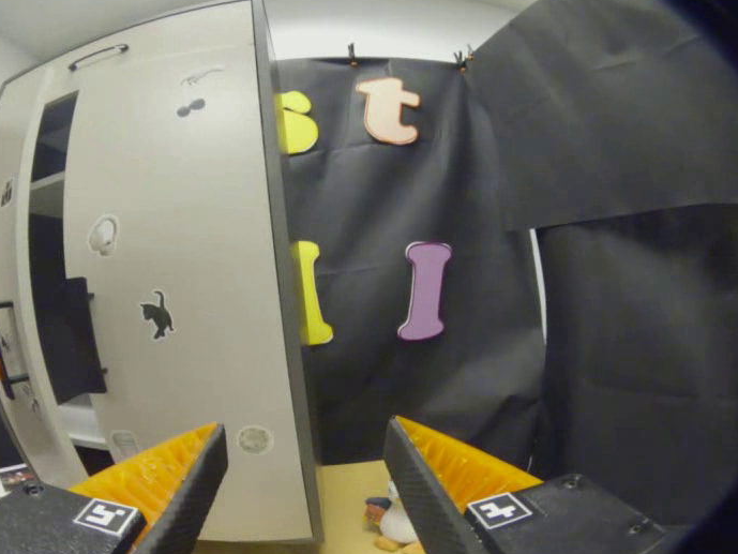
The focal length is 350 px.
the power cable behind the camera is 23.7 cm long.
How much is the distance from the tall white cabinet @ column 177, row 253 to the small toy @ column 396, row 523 in centimeters?
56.5

Which one's further back, the small toy @ column 396, row 523 or the tall white cabinet @ column 177, row 253?
small toy

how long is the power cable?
the power cable is 23.7 cm long.

Between the point at column 123, row 103 and the point at column 536, row 458, what's closest to the camera?
point at column 123, row 103

please estimate depth for the point at column 343, row 240
(Unit: centimeters)
87.8

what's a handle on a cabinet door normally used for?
it's used to pull the door open or push it shut.

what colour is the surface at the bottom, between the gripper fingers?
a yellowish, tan surface

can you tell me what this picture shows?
a gripper with two orange and black fingers faces a pale cabinet with stickers on it, next to black sheeting with colourful cut-out letters and a toy partly visible below.

